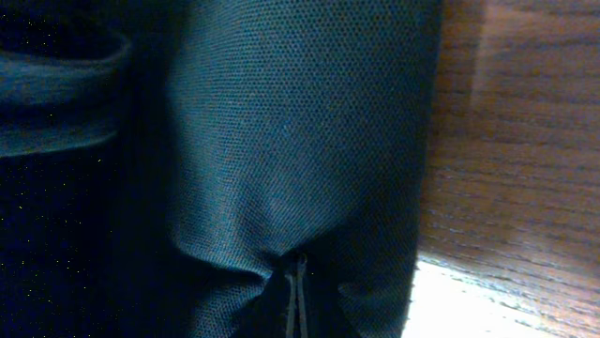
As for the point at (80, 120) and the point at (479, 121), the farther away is the point at (80, 120).
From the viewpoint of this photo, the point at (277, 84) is 8.5cm away.
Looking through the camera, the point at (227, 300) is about 10.7cm away.
